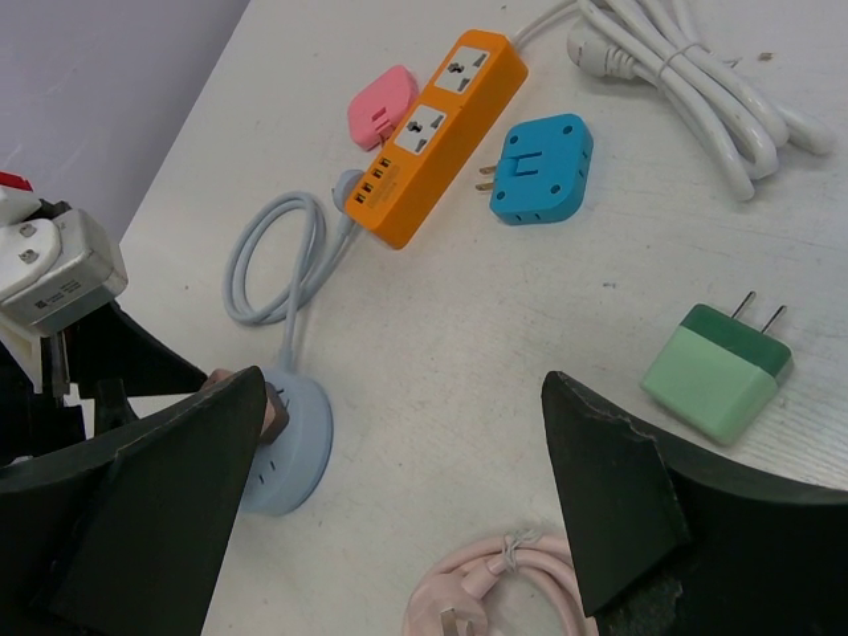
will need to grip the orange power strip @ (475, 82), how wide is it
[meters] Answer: 0.054m
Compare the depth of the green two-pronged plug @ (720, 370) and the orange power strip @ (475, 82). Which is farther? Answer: The orange power strip
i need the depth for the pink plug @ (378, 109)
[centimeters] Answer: 42.6cm
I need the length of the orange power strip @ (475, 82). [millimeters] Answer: 157mm
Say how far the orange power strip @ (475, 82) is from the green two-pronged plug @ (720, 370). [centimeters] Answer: 24.1cm
